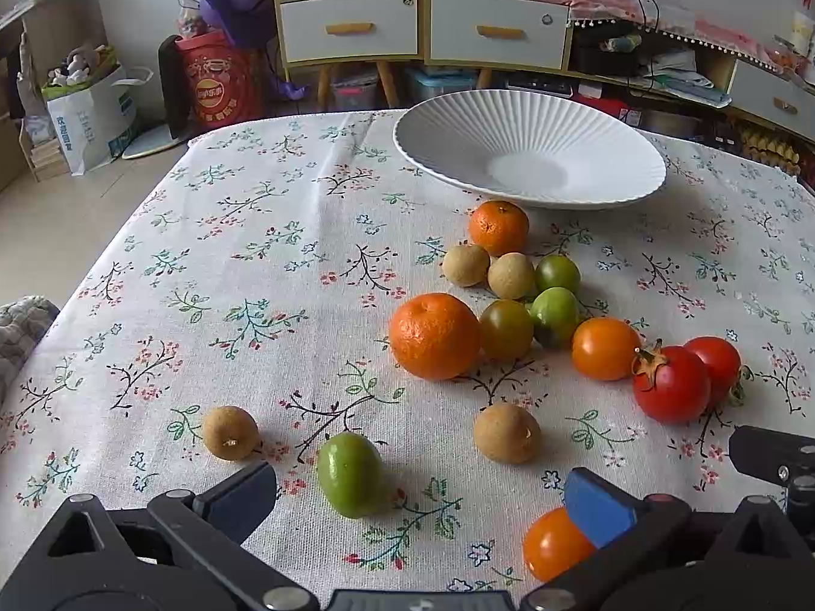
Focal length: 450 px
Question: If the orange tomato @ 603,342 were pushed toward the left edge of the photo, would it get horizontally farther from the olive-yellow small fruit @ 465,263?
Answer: no

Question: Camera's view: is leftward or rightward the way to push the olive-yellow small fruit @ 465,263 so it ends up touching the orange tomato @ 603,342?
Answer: rightward

